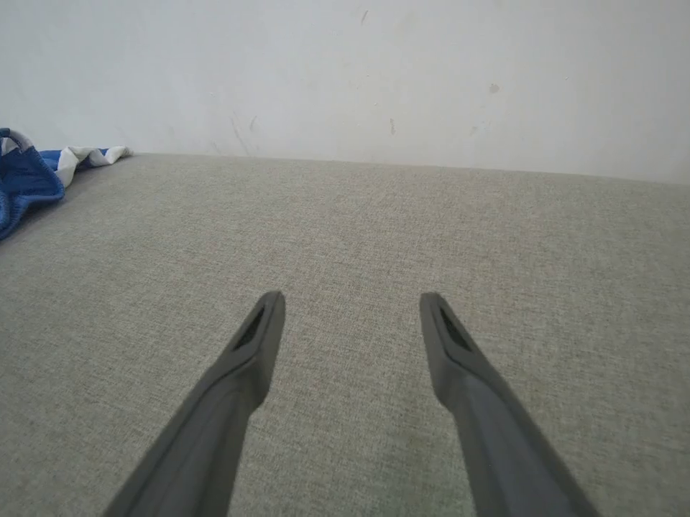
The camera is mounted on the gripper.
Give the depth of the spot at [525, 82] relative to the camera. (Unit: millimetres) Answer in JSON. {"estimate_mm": 385}
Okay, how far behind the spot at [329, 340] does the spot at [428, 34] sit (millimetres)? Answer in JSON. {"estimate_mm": 213}
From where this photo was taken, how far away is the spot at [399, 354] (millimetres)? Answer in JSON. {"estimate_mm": 168}
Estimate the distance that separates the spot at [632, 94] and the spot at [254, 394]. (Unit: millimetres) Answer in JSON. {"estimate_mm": 468}
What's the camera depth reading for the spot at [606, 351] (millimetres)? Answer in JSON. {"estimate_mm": 156}
